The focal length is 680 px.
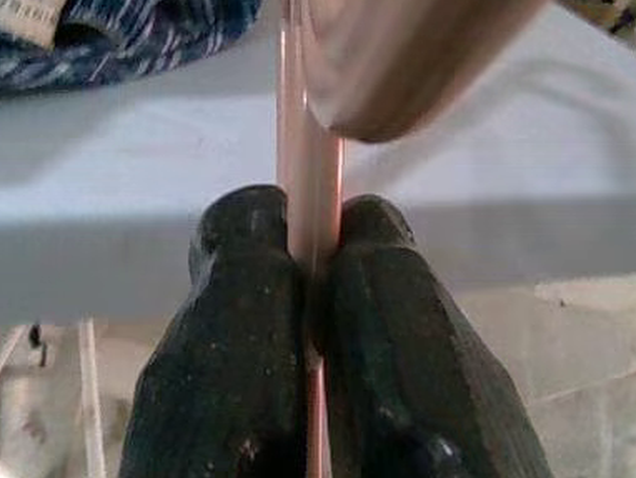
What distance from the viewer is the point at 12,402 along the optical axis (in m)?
0.97

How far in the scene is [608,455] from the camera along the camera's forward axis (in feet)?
3.67

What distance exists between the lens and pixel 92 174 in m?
0.18

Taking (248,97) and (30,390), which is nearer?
(248,97)

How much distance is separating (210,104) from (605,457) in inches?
42.18

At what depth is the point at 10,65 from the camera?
0.20m

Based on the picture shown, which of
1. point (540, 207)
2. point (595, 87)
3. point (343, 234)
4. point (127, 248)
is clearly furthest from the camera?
point (595, 87)

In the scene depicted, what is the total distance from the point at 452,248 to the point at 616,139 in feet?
0.27

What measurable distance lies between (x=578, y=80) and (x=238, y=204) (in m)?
0.24

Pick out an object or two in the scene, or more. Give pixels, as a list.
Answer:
- pink bar [303, 35]

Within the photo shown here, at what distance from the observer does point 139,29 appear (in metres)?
0.23

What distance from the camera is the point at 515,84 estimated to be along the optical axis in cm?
28.3

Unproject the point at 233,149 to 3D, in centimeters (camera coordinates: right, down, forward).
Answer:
(-2.6, -2.7, 20.7)

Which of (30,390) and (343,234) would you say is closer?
(343,234)

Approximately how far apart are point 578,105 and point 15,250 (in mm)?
215

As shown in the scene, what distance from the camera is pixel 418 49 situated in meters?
0.07

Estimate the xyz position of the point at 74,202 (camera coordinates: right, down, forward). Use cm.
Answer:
(-6.4, -0.9, 17.5)

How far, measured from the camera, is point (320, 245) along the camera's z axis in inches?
3.32
